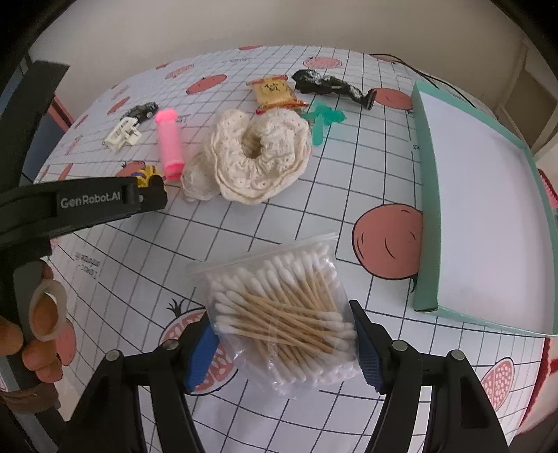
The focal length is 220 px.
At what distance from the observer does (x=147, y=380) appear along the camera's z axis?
57mm

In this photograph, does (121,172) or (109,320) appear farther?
(121,172)

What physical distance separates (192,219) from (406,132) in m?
0.239

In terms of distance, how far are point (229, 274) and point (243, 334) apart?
0.105 ft

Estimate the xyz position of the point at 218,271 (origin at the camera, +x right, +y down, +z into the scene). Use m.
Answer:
(-0.034, 0.014, 0.110)

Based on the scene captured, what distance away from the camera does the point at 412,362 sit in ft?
0.198

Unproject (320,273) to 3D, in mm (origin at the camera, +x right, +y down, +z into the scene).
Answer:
(19, 14, 108)

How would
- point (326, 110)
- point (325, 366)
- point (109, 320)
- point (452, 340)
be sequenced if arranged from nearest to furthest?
point (325, 366)
point (452, 340)
point (109, 320)
point (326, 110)

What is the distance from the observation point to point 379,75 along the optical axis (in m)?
0.245

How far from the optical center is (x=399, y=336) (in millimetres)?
123

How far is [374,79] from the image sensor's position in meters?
0.239

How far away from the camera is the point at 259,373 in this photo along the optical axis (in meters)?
0.092

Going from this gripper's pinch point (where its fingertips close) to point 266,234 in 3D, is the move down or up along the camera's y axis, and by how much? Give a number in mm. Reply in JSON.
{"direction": "up", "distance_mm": 45}

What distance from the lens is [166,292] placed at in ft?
0.490

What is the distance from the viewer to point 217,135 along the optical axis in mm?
149

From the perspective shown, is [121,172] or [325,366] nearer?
[325,366]

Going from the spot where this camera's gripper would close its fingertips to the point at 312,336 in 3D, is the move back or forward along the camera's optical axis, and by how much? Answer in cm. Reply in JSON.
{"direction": "back", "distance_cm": 3.5}

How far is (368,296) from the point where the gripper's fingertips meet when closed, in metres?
0.057

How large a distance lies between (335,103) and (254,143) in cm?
13.6

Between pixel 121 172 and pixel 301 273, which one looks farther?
pixel 121 172

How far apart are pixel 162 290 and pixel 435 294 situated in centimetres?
19.5

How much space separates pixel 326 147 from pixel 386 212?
83 millimetres

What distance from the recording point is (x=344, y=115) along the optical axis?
0.203 metres

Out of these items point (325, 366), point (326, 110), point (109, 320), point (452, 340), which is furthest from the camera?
point (326, 110)

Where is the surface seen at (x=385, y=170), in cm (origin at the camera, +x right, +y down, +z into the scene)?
(9.2, -6.8, 17.0)

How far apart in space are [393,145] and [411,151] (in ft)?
0.064

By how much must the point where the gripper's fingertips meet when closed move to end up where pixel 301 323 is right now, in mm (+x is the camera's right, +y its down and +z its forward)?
(7, 0, -33)
